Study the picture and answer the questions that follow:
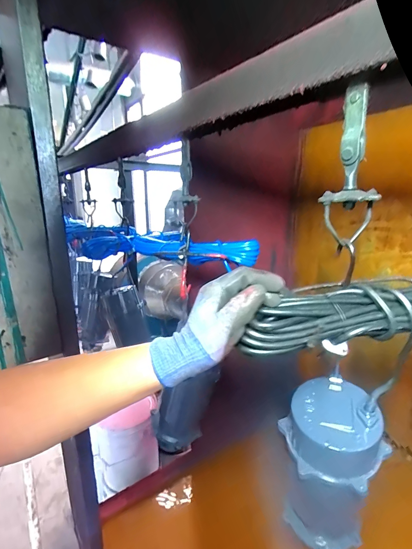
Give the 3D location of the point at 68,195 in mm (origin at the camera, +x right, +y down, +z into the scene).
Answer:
(-703, -405, 1563)

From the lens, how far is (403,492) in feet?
3.28

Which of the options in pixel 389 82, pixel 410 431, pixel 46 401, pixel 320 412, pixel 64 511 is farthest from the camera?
pixel 64 511

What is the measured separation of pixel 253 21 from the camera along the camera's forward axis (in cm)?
94.6

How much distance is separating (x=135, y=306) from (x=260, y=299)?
803mm

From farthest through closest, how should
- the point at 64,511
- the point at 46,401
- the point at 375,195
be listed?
the point at 64,511
the point at 375,195
the point at 46,401

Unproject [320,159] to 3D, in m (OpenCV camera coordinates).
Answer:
(0.470, -0.474, 1.253)

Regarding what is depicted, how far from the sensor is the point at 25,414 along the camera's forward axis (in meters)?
0.33

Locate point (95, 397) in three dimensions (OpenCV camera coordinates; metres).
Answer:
(-0.125, 0.139, 0.345)

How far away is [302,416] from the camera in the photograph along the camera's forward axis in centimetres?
48.2

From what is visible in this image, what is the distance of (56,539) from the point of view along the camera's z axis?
149.3 cm

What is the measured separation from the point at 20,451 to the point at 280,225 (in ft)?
4.25

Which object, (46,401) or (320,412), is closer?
(46,401)

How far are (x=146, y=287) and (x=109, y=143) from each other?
6.280 feet

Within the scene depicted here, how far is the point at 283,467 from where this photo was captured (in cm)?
112.7

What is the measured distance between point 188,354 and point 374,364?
114.2 centimetres

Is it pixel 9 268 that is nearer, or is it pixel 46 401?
pixel 46 401

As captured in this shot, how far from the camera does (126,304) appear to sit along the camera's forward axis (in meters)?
1.08

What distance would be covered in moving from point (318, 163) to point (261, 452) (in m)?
1.18

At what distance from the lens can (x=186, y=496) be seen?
3.826 ft

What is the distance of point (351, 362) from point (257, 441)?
1.640 feet

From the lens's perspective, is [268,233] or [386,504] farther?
[268,233]

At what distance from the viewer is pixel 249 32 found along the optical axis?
95.8 centimetres
